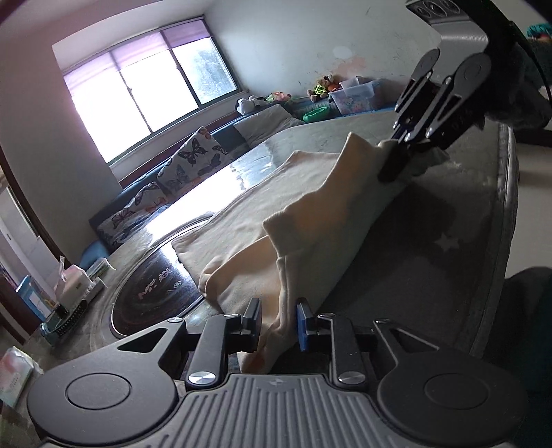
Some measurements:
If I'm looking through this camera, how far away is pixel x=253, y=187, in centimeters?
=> ~43.1 cm
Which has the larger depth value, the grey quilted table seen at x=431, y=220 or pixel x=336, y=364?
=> the grey quilted table seen at x=431, y=220
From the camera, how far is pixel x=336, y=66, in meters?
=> ~2.001 m
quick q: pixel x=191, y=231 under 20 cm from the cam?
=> no
